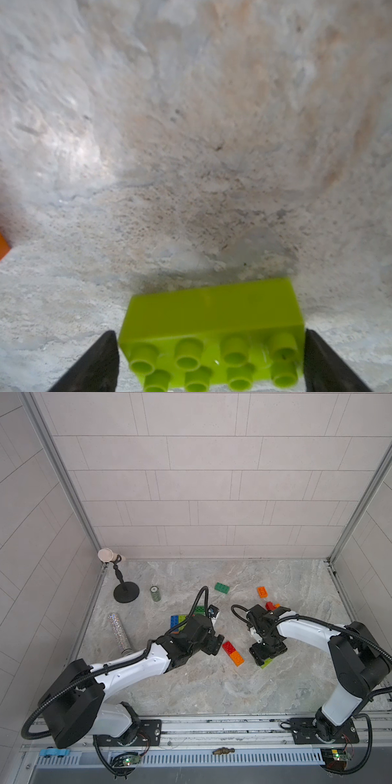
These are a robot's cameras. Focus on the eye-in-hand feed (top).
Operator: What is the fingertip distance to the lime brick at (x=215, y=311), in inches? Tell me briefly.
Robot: Straight-line range from the fingertips to the lime brick at (x=215, y=311): 0.6 in.
